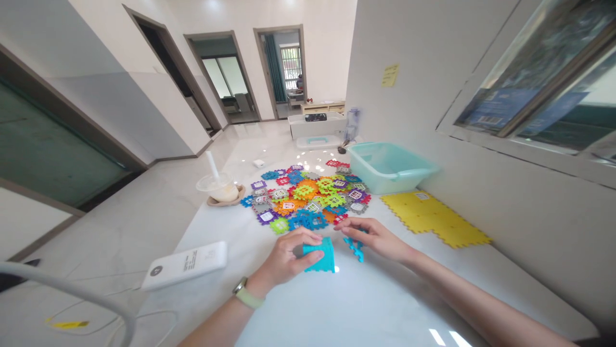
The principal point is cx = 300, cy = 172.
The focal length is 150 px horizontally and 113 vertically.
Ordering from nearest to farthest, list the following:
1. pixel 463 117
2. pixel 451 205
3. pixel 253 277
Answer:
pixel 253 277 → pixel 463 117 → pixel 451 205

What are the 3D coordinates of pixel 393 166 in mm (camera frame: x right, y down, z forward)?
(336, -29, 536)

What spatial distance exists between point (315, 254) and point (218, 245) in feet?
0.784

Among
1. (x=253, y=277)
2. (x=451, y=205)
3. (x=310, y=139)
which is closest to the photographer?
(x=253, y=277)

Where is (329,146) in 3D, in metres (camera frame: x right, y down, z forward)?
(0.166, -0.189, 0.825)

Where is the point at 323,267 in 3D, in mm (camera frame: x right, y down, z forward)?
(42, 218, 259)

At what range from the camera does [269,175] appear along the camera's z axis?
0.607 metres

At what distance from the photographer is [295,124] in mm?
992

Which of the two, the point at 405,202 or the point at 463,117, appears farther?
the point at 405,202

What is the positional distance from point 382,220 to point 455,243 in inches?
5.71

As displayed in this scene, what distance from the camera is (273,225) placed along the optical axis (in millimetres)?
405

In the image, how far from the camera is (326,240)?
0.293 metres

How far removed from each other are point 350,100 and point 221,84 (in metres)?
7.451

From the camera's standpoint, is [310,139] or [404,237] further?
[310,139]

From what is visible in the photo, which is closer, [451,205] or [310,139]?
[451,205]

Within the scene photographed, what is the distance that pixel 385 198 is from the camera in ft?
1.473

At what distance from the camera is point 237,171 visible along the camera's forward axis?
2.171ft

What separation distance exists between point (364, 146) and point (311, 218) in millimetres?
390

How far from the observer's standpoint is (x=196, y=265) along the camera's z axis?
12.11 inches

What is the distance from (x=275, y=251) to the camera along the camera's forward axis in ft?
0.876

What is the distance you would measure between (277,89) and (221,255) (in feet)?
24.010

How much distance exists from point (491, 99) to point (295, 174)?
0.537 metres

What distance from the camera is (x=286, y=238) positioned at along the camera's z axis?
0.919 feet
